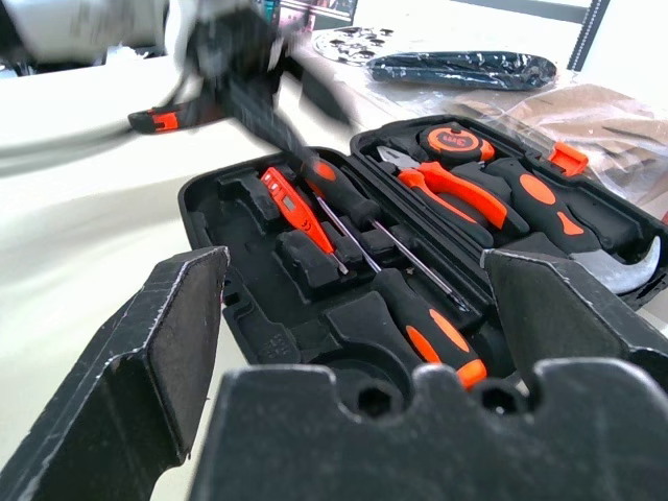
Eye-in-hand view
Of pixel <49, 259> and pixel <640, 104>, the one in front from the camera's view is pixel <49, 259>.
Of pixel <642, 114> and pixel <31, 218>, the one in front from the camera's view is pixel <31, 218>.
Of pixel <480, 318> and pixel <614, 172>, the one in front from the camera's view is pixel <480, 318>.
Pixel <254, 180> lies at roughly 32.5 cm from the camera.
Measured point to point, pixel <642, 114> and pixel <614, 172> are 9.8 cm apart.
